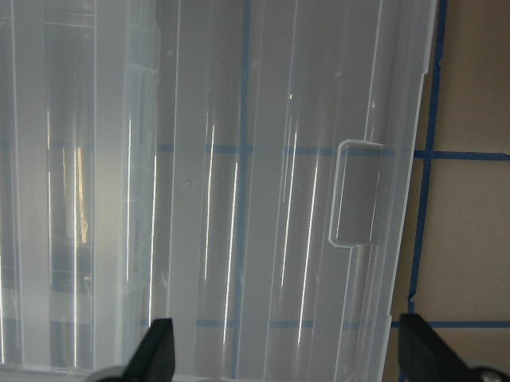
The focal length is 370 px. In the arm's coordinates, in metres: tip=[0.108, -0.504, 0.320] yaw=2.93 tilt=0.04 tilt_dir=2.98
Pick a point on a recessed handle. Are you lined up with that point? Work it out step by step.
Recessed handle: at (354, 196)
Where the gripper would land: (257, 208)
Offset right in the image ≈ 0.126 m
Offset up in the image ≈ 0.013 m
Image right, in the arm's axes = (cos(yaw), sin(yaw)) = (cos(2.93), sin(2.93)) = (-0.978, 0.210)
Image up, in the arm's axes = (-sin(yaw), cos(yaw)) = (-0.210, -0.978)
Move = offset right * image right + offset up * image up = 0.126 * (-0.978, 0.210) + 0.013 * (-0.210, -0.978) = (-0.126, 0.014) m
New position = tip + move = (0.108, -0.504) + (-0.126, 0.014) = (-0.018, -0.490) m
Length of the move = sqrt((-0.126)^2 + 0.014^2) = 0.127 m
Lined up (within 0.02 m)? 0.127 >= 0.02, so no
